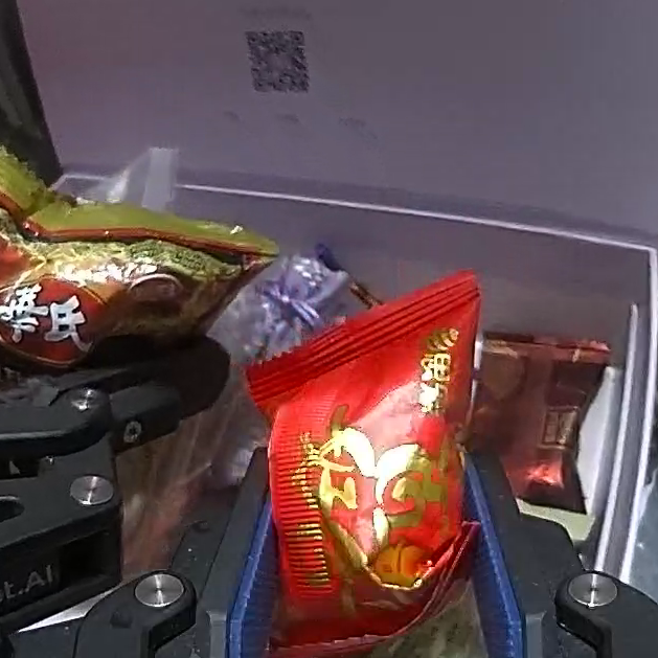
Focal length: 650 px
Operator: Tell me the width of the red sachet at 368,405 in the real world. Measure in millimeters.
Robot: 31 mm
Operator: depth of the red sachet at 368,405
Measure in millimeters.
Robot: 103 mm
